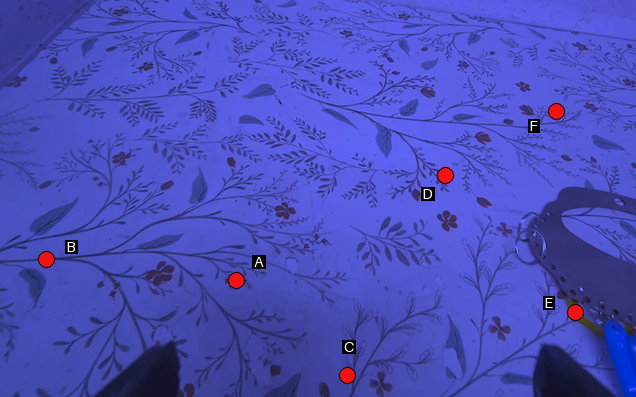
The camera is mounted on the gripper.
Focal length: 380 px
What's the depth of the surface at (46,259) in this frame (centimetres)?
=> Around 26.6 cm
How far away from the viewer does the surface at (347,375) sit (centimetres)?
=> Around 23.2 cm
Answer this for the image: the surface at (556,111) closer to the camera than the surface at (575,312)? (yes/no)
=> No
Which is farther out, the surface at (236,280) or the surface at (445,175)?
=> The surface at (445,175)
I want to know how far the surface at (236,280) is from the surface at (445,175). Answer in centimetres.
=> Around 18.5 cm
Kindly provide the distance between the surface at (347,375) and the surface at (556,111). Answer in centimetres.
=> Around 33.1 cm
